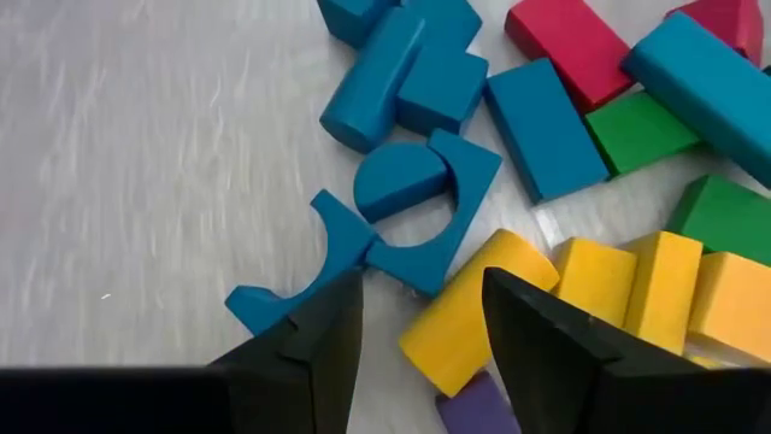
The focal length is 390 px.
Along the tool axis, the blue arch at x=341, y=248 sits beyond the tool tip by 4 cm.
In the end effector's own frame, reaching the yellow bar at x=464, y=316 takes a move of 2 cm right, 3 cm down and 2 cm forward.
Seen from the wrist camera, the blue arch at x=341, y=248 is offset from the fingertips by 3 cm left.
